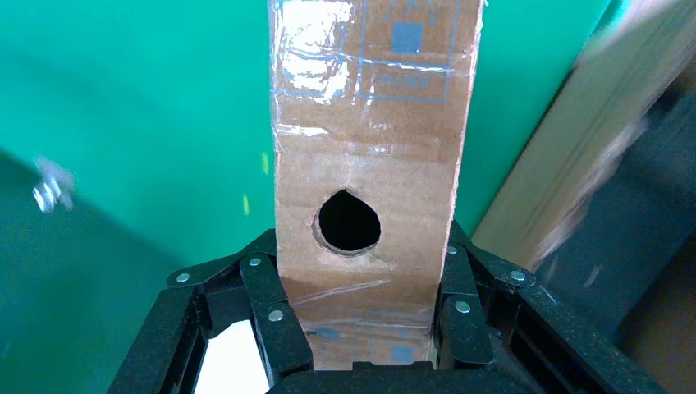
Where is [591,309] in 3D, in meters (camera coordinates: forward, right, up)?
(0.441, 0.300, -0.134)

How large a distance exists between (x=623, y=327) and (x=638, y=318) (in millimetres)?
20

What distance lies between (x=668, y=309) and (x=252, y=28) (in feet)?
2.014

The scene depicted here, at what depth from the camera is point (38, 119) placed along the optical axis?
555 mm

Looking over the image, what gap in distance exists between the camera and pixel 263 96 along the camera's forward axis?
473mm

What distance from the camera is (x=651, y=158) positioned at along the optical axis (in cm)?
39.0

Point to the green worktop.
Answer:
(147,106)

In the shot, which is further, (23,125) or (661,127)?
(23,125)

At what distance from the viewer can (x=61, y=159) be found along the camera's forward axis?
1.842 ft

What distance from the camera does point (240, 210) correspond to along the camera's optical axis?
19.97 inches

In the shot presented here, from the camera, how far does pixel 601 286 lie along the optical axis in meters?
0.434

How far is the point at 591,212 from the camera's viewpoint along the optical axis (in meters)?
0.417

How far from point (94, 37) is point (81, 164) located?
0.192 meters

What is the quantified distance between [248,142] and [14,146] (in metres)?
0.411

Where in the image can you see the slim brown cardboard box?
(372, 165)

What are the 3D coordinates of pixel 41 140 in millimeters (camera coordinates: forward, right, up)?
(562, -490, 96)

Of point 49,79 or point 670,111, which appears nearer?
point 670,111

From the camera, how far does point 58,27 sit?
1.697 ft
